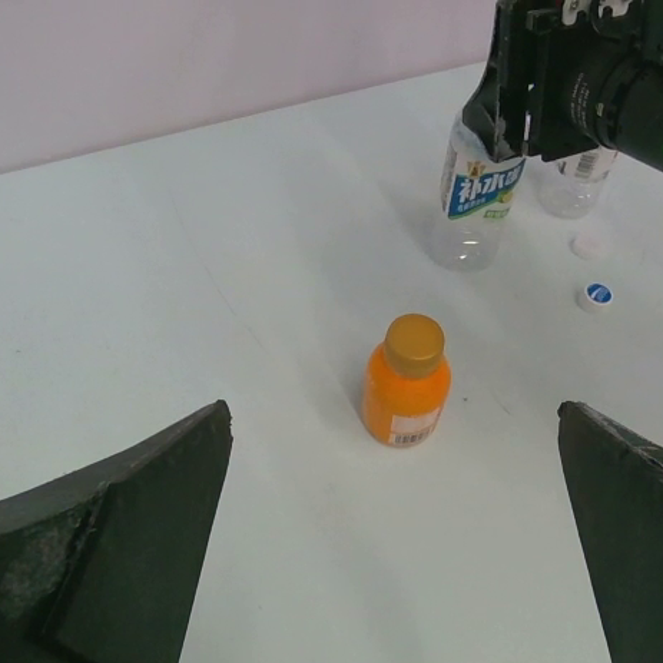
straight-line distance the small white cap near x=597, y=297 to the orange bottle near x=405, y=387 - 26.3 centimeters.
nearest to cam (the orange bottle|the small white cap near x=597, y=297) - The orange bottle.
